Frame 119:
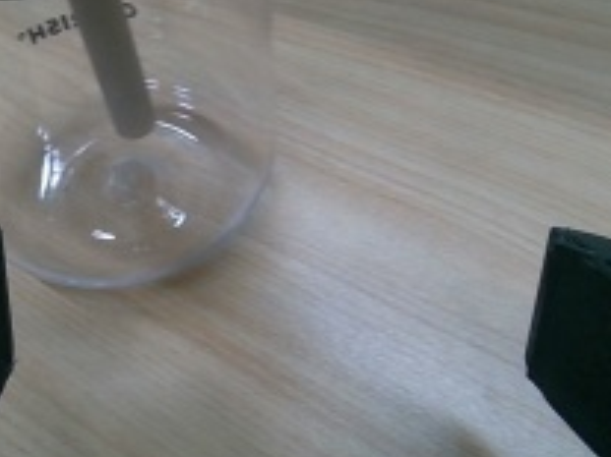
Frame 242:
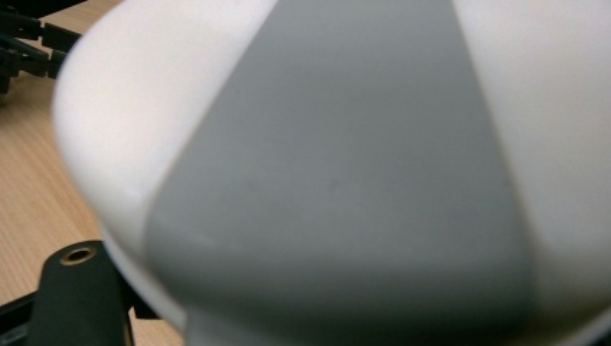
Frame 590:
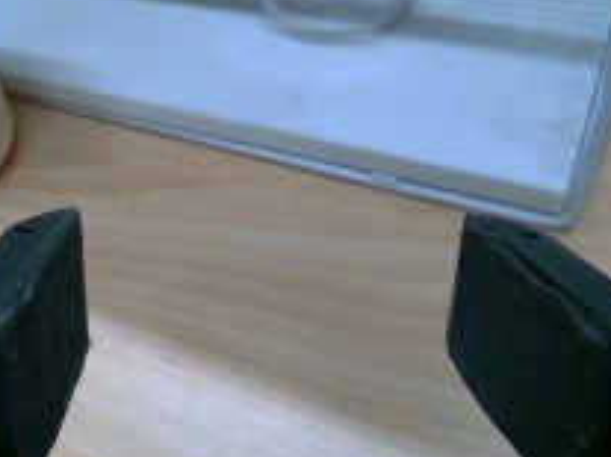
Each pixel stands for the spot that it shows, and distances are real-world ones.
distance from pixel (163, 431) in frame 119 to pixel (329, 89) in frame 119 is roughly 9.9 cm
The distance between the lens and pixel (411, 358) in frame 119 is 12.8 cm.
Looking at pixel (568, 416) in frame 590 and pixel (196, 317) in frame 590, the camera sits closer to pixel (568, 416) in frame 590.
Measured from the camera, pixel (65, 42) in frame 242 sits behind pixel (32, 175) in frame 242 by 9.6 cm.
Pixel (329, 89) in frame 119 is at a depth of 17.4 cm.
